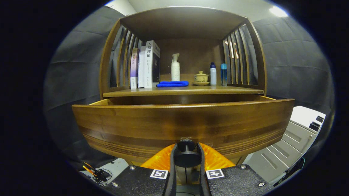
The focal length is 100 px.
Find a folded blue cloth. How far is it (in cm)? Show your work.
Position in the image: (172, 84)
Edges: (157, 84), (188, 83)
Apparent size = √((188 - 157)² + (84 - 83)²) = 31 px
Physical size ≈ 14.3 cm
Distance = focal length × physical size / apparent size = 100 × 14.3 / 31 = 46.1 cm
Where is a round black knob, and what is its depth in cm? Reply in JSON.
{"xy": [186, 158], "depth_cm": 11.3}
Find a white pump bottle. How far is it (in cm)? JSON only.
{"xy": [175, 69], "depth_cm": 47.0}
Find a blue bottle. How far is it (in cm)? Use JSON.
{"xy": [223, 74], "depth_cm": 50.7}
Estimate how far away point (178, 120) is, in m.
0.148
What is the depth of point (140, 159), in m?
0.156
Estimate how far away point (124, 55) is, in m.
0.342
